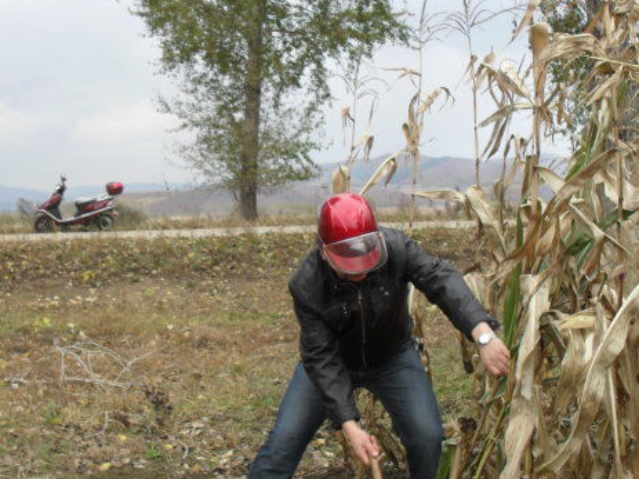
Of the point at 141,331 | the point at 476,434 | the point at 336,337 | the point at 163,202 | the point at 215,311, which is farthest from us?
the point at 163,202

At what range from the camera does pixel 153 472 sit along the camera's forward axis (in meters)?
4.11

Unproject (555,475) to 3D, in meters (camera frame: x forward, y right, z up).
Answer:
(2.27, 0.65, -0.65)

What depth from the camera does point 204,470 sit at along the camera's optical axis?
4182 millimetres

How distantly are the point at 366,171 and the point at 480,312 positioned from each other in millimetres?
1392

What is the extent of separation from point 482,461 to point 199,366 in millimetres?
3748

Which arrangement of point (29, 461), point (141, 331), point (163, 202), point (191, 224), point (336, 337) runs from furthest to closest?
point (163, 202), point (191, 224), point (141, 331), point (29, 461), point (336, 337)

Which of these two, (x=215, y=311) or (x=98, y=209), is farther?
(x=98, y=209)

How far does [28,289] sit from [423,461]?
310 inches

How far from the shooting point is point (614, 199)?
242cm

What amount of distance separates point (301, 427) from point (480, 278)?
0.93 m

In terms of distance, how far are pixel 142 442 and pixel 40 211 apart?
32.9 ft

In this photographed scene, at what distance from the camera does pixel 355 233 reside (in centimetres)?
284

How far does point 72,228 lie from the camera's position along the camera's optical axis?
14147 millimetres

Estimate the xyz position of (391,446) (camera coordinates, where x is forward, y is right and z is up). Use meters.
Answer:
(3.84, 0.34, -0.97)

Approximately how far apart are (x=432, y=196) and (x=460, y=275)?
33 cm

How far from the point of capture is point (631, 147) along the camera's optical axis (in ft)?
8.32

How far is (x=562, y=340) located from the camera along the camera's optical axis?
94.0 inches

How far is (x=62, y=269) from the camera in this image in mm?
10556

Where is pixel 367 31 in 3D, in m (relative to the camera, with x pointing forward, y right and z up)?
(14.35, 0.83, 3.55)

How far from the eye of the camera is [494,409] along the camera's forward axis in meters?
2.65

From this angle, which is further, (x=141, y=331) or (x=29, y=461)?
(x=141, y=331)

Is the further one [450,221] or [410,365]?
[450,221]
